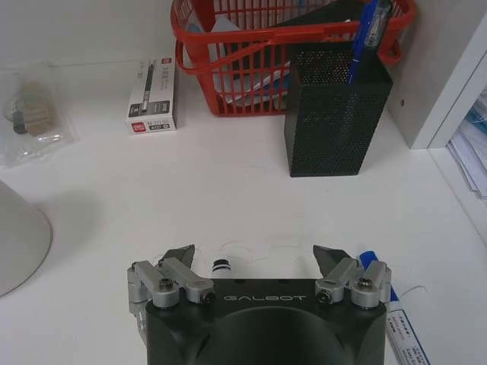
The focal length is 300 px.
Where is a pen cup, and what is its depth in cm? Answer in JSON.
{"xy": [332, 114], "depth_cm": 25.1}
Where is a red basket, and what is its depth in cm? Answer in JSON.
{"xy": [224, 57], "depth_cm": 29.4}
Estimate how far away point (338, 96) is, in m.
0.238
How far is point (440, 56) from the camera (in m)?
0.272
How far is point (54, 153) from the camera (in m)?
0.357
